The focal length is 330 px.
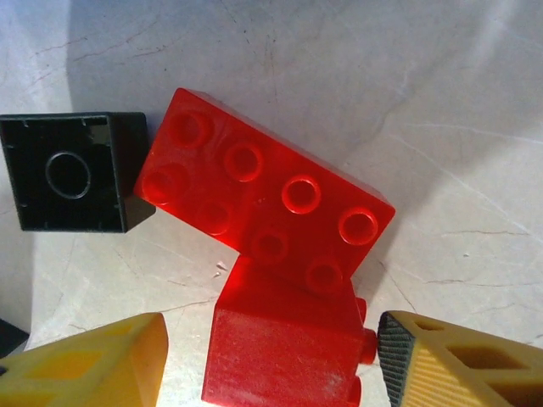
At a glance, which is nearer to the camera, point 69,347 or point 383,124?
point 69,347

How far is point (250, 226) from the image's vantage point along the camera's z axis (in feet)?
0.287

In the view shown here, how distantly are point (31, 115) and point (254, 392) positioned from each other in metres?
0.092

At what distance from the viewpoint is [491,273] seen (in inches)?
4.13

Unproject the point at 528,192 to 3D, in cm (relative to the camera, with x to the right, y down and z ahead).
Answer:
(7.7, -0.4, 9.7)

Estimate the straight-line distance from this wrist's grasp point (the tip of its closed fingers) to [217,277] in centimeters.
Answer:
3.2

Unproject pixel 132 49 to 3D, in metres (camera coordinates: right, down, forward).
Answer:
(-0.040, -0.047, 0.099)

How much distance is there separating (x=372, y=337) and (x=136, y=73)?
10.2 cm

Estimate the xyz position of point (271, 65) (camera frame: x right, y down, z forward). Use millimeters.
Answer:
(1, -40, 96)

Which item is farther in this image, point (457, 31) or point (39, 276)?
point (39, 276)

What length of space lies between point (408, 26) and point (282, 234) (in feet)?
0.216

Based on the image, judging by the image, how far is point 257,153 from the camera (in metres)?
0.081

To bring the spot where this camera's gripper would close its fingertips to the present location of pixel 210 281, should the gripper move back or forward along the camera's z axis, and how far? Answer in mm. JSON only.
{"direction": "forward", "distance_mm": 24}

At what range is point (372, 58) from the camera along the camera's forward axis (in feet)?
0.304

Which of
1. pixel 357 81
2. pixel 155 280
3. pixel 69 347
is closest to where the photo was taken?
pixel 69 347

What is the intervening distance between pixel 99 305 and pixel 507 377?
0.411ft

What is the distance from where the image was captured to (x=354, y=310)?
91 mm

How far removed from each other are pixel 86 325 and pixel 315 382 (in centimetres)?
9.3

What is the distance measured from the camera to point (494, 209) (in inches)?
3.93

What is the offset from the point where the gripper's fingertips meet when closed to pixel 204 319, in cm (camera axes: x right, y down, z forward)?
(-2.5, 0.7, 2.9)

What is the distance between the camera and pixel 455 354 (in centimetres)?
7.1

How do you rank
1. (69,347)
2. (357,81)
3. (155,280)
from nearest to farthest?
(69,347) → (357,81) → (155,280)

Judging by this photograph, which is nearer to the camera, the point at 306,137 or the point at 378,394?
the point at 306,137

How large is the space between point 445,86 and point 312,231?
0.055 meters

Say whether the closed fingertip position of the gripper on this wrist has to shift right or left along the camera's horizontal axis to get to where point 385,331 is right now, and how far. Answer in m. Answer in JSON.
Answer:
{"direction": "right", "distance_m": 0.030}

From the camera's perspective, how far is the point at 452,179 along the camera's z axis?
99mm

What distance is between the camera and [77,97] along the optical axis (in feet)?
0.344
